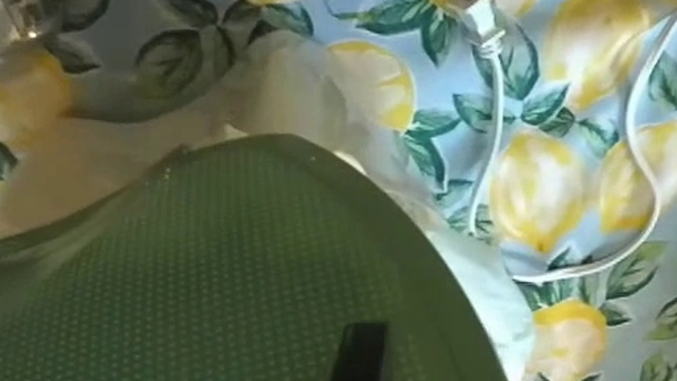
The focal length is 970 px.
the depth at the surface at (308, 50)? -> roughly 55.2 centimetres
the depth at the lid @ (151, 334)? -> roughly 27.6 centimetres
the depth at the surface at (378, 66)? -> roughly 58.8 centimetres
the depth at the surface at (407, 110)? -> roughly 60.0 centimetres
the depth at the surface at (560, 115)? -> roughly 60.6 centimetres
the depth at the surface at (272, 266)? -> roughly 27.8 centimetres
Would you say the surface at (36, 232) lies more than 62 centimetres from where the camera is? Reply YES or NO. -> NO
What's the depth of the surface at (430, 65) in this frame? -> roughly 58.8 centimetres
